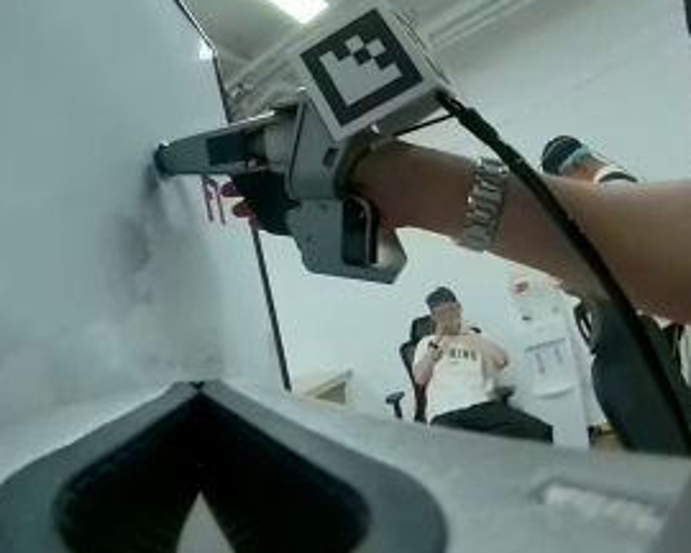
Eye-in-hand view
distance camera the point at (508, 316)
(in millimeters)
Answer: 2933 millimeters
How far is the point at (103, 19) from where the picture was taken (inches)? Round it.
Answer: 9 inches
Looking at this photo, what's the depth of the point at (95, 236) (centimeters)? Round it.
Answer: 17 centimeters
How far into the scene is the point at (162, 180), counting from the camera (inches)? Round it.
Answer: 11 inches
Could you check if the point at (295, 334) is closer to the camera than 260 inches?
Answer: yes
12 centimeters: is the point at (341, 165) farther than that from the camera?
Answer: yes
